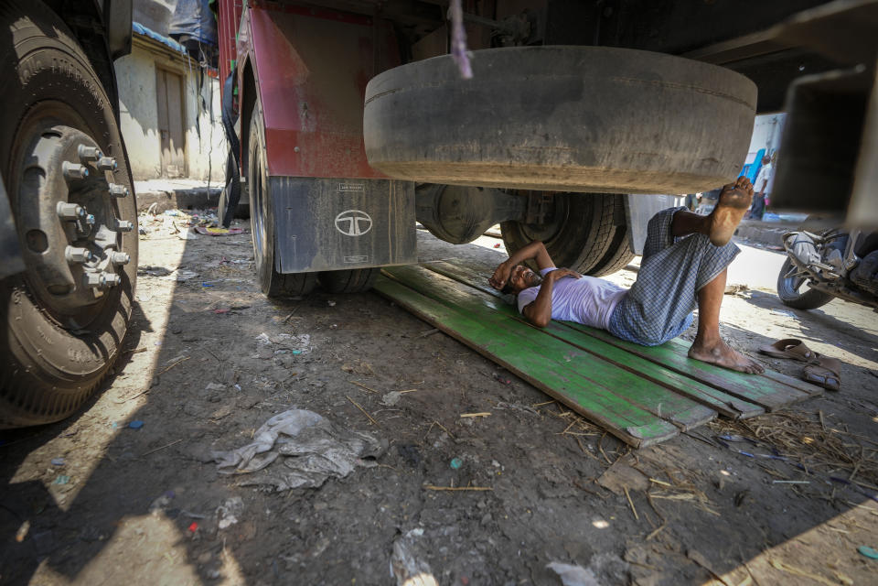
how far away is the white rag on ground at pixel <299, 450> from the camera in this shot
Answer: The camera is 1.23 m from the white rag on ground at pixel <299, 450>.
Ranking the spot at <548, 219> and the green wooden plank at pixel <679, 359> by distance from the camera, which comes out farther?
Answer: Probably the spot at <548, 219>.
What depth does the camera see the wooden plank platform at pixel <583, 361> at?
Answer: I'd say 1.72 m.
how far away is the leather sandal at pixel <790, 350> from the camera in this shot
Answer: Somewhere near 1.95 m.
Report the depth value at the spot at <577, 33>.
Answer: Estimated at 1.24 m.
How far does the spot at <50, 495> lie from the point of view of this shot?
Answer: It's 1.08 m away.
